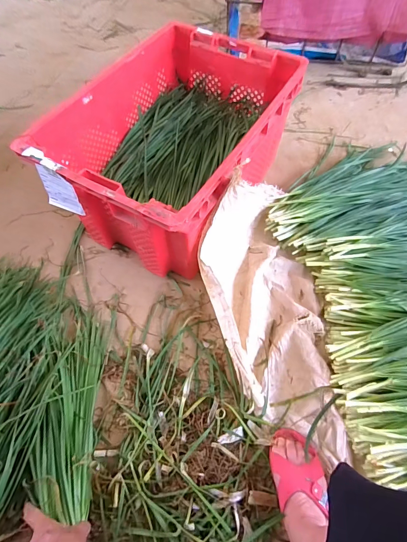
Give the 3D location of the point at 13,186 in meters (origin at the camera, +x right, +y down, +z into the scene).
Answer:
(-0.628, -0.280, 1.062)

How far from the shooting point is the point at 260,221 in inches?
37.06

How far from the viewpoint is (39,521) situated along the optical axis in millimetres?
542

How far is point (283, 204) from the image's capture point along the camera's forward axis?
93.3 cm

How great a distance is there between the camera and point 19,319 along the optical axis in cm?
76.2

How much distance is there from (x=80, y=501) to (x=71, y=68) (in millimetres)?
1638

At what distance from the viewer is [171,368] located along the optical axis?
0.740 m

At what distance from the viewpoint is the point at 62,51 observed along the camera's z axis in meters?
1.504

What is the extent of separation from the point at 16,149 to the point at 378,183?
0.961 metres

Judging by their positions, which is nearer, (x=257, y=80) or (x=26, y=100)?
(x=257, y=80)

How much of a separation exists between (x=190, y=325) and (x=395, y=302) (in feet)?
1.570

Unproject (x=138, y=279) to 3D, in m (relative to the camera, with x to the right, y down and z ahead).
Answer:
(-0.176, 0.024, 0.873)

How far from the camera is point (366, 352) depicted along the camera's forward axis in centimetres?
67.6

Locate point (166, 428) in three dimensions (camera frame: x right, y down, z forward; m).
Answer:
(-0.077, 0.327, 0.669)

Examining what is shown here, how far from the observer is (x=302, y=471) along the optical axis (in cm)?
60.3

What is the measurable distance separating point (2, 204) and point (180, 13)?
1.366 metres

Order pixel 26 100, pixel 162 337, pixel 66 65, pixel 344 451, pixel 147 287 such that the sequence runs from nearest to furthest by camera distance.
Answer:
1. pixel 344 451
2. pixel 162 337
3. pixel 147 287
4. pixel 26 100
5. pixel 66 65

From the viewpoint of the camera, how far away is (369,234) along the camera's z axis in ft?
2.683

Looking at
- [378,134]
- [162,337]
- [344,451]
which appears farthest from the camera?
[378,134]

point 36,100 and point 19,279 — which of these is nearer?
point 19,279

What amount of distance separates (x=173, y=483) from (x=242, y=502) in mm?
133

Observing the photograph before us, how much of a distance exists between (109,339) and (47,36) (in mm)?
1606

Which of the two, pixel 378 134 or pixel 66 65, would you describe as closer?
pixel 378 134
